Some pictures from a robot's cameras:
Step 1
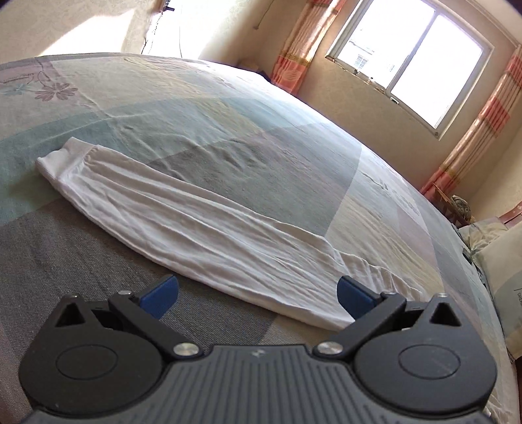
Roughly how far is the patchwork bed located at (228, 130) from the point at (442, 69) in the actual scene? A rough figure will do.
Just about 8 ft.
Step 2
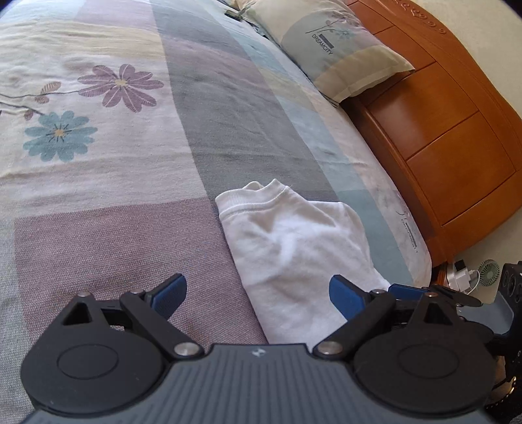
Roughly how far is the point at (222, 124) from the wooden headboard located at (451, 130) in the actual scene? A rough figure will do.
roughly 3 ft
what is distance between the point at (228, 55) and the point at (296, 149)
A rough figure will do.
About 1 ft apart.
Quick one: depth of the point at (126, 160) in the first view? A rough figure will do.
It's roughly 1 ft from the lens.
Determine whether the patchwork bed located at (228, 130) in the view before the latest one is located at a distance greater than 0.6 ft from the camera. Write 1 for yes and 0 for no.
1
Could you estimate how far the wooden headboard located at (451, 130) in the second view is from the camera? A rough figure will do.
It's about 2 ft away.
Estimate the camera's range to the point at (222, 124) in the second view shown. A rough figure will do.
Estimated at 1 ft.
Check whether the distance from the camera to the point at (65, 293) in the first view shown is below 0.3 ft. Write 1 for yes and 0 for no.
0
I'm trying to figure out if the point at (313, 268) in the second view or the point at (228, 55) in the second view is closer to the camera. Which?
The nearer one is the point at (313, 268) in the second view.
